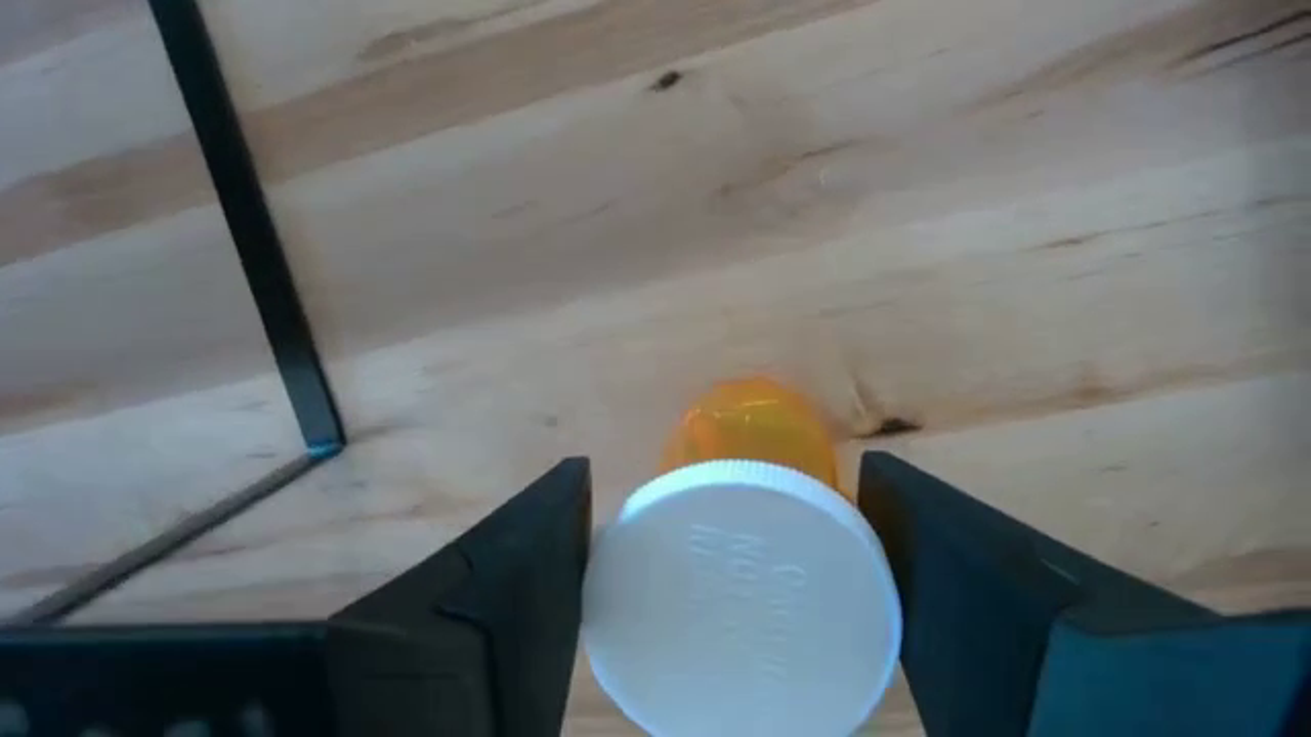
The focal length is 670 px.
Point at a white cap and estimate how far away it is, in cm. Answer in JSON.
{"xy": [744, 611], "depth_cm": 8.5}
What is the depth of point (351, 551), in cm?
18.2
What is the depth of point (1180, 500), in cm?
14.7
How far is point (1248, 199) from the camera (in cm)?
13.3
